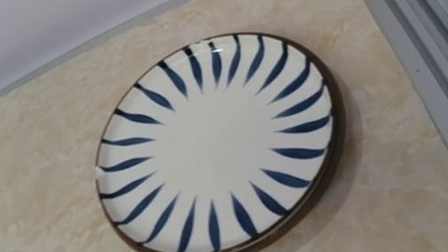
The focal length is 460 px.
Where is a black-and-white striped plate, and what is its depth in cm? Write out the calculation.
Pixel: (217, 144)
Edges: (109, 219), (333, 77)
Apparent size = √((333 - 109)² + (219 - 77)²) = 265 px
Physical size ≈ 20.5 cm
Depth = focal length · physical size / apparent size = 460 · 20.5 / 265 = 35.6 cm
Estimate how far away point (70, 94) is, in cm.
47.9
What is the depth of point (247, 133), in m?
0.356
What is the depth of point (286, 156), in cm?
33.2
